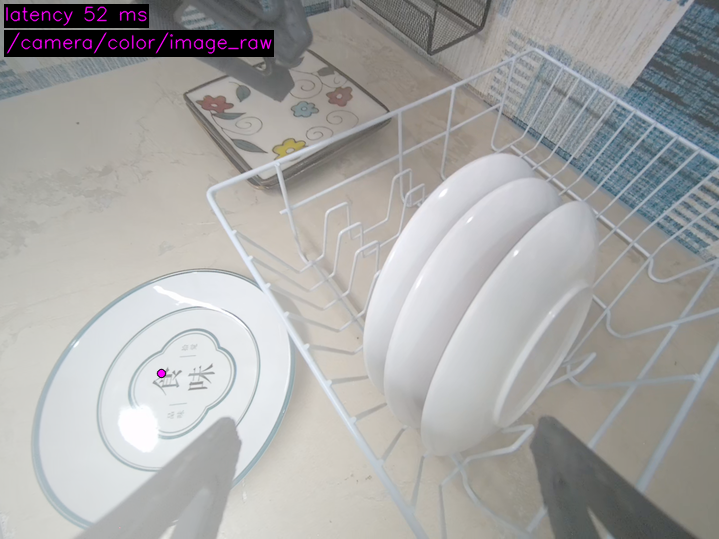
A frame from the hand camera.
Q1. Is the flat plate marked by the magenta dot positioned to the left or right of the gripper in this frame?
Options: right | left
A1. left

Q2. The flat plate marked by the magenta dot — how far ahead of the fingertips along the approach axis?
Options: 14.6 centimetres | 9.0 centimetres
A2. 14.6 centimetres

